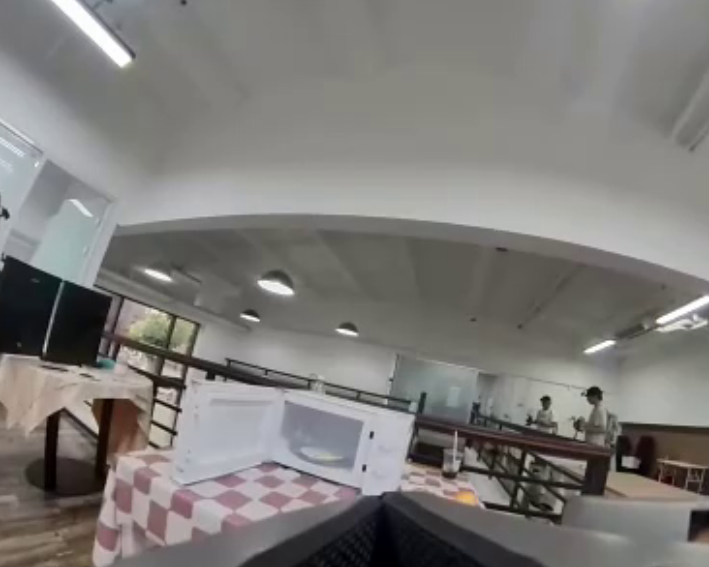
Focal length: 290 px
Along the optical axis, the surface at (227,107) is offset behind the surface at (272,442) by 1.99 metres.
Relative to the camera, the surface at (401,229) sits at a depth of 1.93 metres.
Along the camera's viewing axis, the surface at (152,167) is 3.02 metres out.
